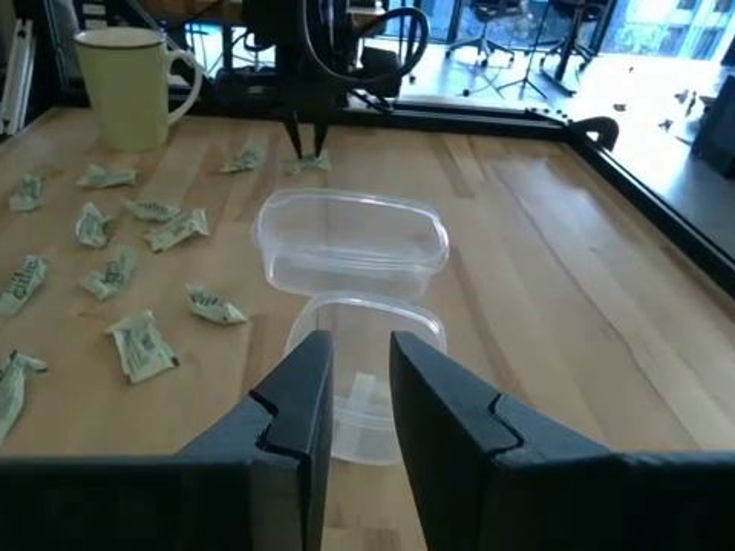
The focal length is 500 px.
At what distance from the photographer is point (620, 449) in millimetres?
302

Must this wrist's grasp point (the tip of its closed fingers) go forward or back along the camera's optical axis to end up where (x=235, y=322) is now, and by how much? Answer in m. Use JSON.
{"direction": "forward", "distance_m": 0.232}

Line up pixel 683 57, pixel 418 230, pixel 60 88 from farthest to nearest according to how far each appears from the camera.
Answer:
pixel 683 57 > pixel 60 88 > pixel 418 230

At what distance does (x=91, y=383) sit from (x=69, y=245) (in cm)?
16.1

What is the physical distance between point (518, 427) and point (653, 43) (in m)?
4.857

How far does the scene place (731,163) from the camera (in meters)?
3.067

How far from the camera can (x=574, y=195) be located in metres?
0.589

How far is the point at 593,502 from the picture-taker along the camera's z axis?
1.76 inches

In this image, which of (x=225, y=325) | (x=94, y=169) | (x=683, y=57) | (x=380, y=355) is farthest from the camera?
(x=683, y=57)

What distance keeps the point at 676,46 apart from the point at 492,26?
141.4cm

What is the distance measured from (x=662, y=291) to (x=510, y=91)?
359.1 centimetres

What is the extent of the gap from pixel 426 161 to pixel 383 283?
11.74 inches

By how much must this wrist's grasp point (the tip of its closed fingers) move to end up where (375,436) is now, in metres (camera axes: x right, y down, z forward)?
(0.003, 0.073, 0.173)

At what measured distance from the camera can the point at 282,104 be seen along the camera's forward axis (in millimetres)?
495

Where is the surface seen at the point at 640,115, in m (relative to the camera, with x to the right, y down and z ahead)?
(2.028, -1.194, 3.876)

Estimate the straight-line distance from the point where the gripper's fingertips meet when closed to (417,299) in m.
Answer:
0.282

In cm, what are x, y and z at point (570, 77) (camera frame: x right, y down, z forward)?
(159.2, -156.7, 406.4)

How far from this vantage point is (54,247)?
0.388 metres

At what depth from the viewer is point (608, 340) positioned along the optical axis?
1.256 feet

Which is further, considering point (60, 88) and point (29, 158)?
point (60, 88)

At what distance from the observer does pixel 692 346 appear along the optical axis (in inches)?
15.29

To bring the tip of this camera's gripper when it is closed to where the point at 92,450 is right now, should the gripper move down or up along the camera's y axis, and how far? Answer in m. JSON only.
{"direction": "down", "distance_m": 0.075}

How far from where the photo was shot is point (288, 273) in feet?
1.211

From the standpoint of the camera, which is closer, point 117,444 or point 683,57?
point 117,444

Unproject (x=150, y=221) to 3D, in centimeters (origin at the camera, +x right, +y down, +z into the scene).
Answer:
(-19.6, -4.9, 43.7)

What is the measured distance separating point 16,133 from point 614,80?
4564 millimetres

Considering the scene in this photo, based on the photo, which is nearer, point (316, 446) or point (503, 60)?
point (316, 446)
